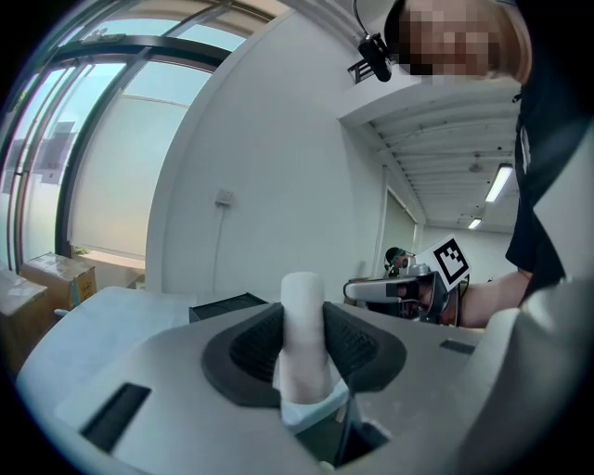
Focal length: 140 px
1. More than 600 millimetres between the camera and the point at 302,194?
Yes
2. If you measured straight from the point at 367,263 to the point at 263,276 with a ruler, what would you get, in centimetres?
140.1 centimetres
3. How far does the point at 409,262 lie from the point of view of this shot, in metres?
0.204 metres
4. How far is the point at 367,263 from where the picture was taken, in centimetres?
171.4 centimetres
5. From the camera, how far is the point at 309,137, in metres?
1.019 metres
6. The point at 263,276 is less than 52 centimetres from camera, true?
No
